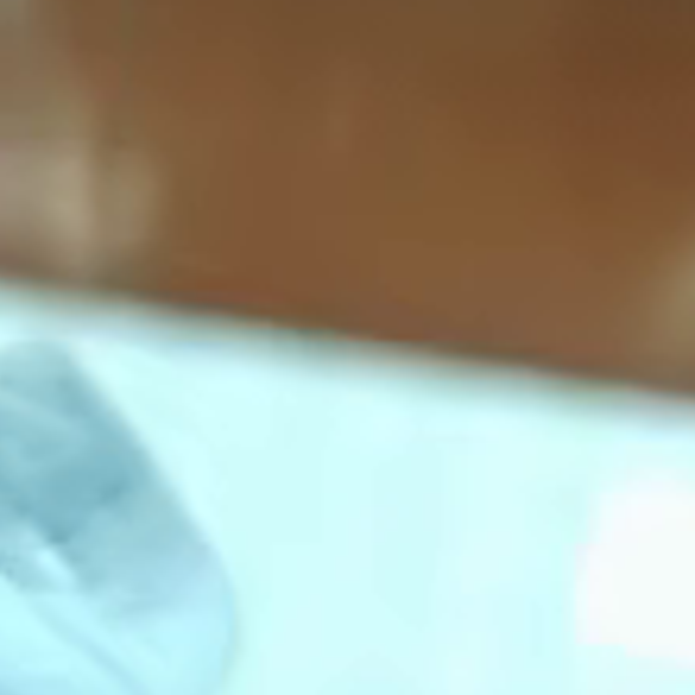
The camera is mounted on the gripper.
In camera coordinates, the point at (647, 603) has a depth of 75 centimetres.
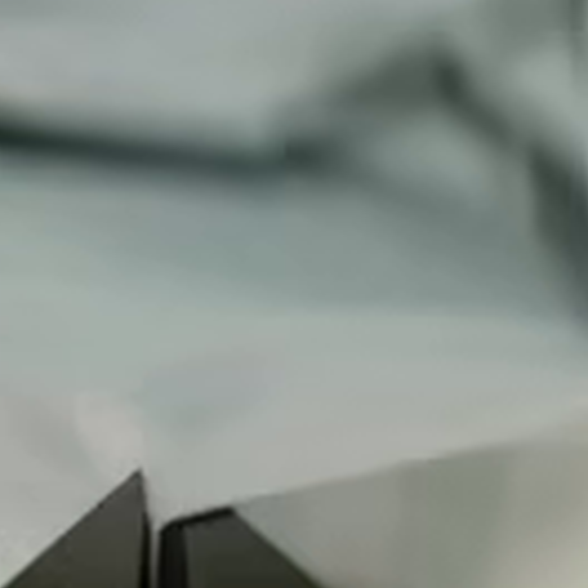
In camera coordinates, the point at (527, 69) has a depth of 41 centimetres.
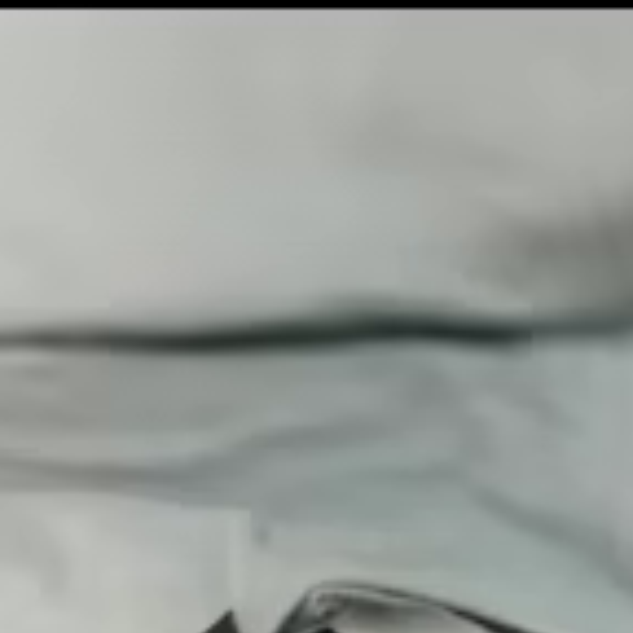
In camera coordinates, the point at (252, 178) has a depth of 25 centimetres.
